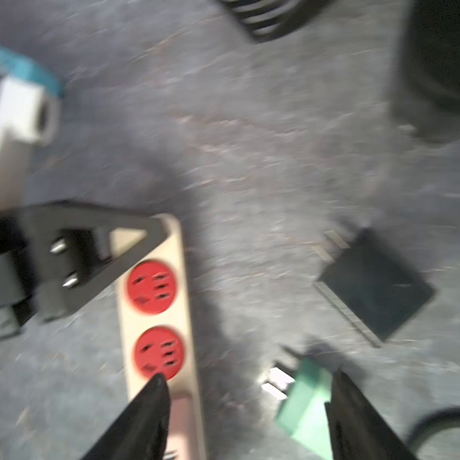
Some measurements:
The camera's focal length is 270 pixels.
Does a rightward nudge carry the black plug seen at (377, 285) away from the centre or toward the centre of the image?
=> away from the centre
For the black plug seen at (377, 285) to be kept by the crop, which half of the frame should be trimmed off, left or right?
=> left
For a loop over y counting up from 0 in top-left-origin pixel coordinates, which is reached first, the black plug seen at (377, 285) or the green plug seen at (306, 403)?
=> the black plug
